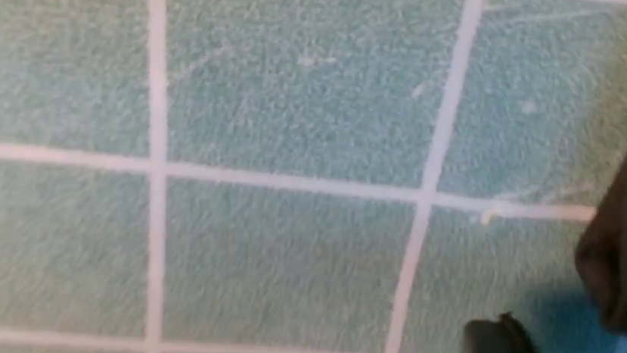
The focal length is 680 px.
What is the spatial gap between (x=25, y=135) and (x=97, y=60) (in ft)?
0.063

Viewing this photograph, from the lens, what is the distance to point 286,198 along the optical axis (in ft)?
0.401

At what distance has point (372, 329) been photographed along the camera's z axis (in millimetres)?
136

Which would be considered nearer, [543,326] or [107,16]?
[107,16]

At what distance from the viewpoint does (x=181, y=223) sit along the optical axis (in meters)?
0.124

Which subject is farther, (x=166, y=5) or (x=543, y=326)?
(x=543, y=326)

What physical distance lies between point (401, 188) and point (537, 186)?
2.5 cm

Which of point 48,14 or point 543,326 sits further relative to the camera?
point 543,326

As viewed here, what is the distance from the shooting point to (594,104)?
11.4cm

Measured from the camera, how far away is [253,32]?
0.354ft

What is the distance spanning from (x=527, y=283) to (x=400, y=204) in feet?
0.106

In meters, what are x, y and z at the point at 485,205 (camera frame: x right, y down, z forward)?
(0.032, 0.005, 0.124)

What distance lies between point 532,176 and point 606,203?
0.59 inches

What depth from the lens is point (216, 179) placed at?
0.121 meters

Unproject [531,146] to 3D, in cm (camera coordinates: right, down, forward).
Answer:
(3.8, -0.5, 11.8)

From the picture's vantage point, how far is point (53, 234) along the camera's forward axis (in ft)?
0.410

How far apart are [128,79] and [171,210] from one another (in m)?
0.025

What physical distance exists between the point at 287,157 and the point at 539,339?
0.221 ft

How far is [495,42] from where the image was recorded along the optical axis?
10.9 cm

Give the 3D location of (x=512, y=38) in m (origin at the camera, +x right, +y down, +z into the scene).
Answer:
(0.032, -0.022, 0.109)

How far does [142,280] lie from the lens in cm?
13.0
